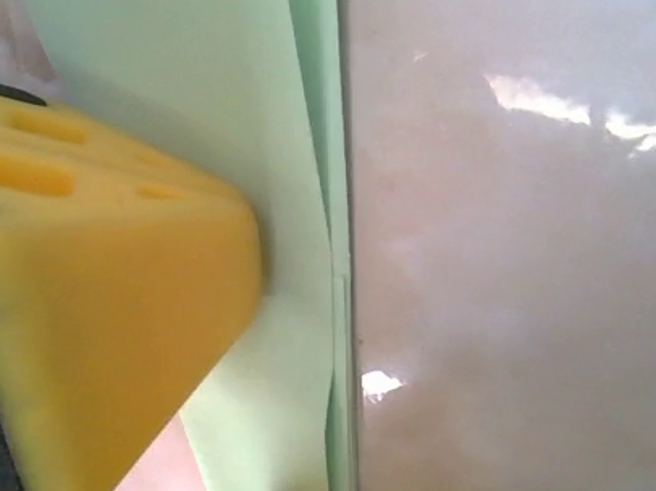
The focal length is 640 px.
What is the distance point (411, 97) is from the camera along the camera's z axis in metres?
0.072

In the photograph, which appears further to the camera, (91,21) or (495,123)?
(91,21)

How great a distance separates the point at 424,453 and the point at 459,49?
0.149ft

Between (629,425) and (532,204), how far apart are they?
0.024m

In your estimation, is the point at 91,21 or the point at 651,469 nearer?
the point at 651,469

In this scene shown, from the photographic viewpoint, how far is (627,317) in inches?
2.45

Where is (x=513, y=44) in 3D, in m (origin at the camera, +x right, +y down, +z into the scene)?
(0.018, -0.019, 0.066)

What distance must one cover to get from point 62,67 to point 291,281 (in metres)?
0.053

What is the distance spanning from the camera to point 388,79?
0.239 feet

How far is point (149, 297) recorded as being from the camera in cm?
6.2

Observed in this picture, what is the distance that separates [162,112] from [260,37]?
0.065ft

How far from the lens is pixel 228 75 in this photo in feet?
0.273

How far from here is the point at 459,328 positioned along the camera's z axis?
0.071 m

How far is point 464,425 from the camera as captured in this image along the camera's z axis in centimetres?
7.2

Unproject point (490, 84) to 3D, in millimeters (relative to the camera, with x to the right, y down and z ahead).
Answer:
(16, -16, 67)

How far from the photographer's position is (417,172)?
7.2 cm

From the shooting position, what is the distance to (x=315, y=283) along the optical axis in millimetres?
80

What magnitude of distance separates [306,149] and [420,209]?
0.016 metres

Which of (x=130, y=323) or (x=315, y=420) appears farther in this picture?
(x=315, y=420)

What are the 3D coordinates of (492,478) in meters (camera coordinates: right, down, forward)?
(0.018, 0.026, 0.071)

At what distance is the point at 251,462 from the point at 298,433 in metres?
0.011
